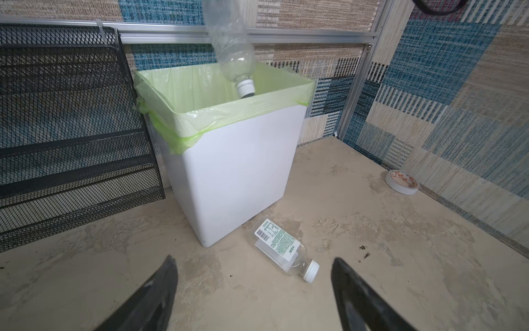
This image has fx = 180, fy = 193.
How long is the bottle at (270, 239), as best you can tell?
17.7 centimeters

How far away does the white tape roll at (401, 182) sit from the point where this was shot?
61.4 centimeters

